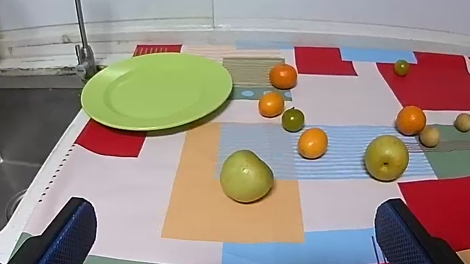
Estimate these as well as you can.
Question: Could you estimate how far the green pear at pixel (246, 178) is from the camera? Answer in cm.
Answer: around 30.0 centimetres

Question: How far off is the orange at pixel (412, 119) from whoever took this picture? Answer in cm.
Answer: around 38.7 centimetres

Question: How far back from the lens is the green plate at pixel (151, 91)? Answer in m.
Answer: around 0.490 metres

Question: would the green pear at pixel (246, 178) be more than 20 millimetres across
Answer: yes

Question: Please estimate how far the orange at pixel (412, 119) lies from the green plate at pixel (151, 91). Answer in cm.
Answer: around 36.4 centimetres

